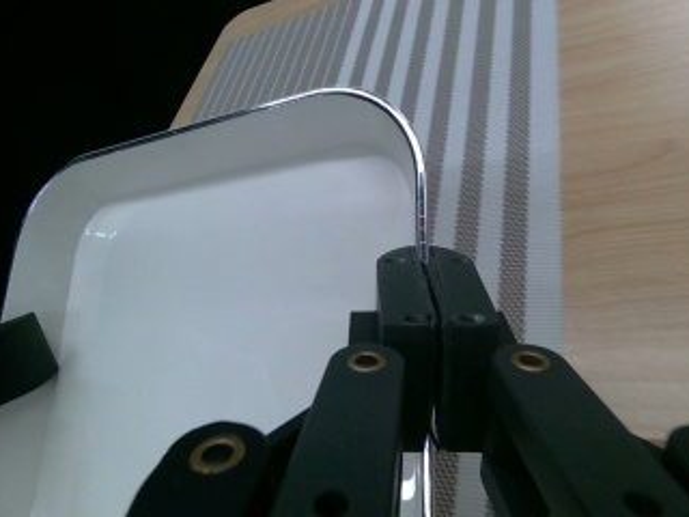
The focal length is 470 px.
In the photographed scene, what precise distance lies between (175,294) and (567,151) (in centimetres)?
18.5

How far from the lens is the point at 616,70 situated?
0.736 feet

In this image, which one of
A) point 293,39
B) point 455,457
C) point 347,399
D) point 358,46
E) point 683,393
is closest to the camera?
point 347,399

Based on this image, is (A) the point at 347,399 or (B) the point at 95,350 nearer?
(A) the point at 347,399

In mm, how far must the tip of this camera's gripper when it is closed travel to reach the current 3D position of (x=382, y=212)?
51

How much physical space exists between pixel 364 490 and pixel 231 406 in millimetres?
126

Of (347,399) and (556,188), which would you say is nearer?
(347,399)

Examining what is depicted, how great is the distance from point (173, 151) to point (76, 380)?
0.093 meters

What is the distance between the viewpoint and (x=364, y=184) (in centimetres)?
16.2

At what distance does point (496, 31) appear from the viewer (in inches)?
11.15

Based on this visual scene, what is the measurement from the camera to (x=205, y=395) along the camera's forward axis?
6.69 inches

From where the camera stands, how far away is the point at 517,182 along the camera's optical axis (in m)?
0.221

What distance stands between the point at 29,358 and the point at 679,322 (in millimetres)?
218

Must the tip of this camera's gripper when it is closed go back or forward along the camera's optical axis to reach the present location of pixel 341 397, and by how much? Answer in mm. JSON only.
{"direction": "back", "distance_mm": 49}

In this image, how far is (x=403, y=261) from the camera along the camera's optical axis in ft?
0.323

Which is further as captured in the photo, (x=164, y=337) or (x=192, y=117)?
(x=192, y=117)

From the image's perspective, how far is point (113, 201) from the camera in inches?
7.81

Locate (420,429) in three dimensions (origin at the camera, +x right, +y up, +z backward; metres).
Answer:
(0.013, -0.029, -0.079)

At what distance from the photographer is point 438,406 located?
77 millimetres

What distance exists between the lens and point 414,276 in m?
0.092

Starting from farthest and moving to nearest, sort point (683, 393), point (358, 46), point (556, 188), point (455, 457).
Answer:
point (358, 46), point (556, 188), point (455, 457), point (683, 393)

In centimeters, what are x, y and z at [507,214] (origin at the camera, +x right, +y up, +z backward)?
(7.7, 2.1, -21.5)

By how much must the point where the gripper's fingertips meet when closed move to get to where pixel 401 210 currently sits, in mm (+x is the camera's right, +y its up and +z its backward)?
(1, 22, -41)

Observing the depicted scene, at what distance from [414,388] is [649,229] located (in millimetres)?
153

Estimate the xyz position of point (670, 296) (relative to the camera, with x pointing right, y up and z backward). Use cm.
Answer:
(12.1, -1.4, -16.3)

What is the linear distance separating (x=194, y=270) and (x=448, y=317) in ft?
0.437

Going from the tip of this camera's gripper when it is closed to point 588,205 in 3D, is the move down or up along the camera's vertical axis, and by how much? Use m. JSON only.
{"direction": "up", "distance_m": 0.030}
